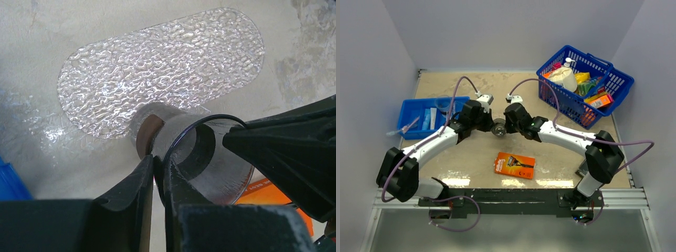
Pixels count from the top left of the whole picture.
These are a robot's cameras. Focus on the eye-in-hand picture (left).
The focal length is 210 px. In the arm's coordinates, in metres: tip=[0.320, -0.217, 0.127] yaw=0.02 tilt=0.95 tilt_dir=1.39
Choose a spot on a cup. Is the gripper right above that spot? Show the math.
Cup: pixel (210, 158)
Where the gripper would land: (140, 153)
Error right in the picture ≈ 0.056 m
Error up in the picture ≈ -0.001 m
Picture right, in the arm's axes = (cos(yaw), sin(yaw)) = (cos(0.02), sin(0.02)) = (1.000, 0.020)
Picture up, in the arm's axes = (-sin(yaw), cos(yaw)) = (-0.020, 1.000)
Move = error right · picture right + error up · picture up = 0.056 · (1.000, 0.020) + (-0.001) · (-0.020, 1.000) = (0.056, 0.000) m
Goal = tip + move = (0.320, -0.217) + (0.056, 0.000) = (0.376, -0.217) m
Distance to move = √(0.056² + 0.000²) = 0.056 m
Lined up (within 0.02 m)? 0.056 ≥ 0.02, so no
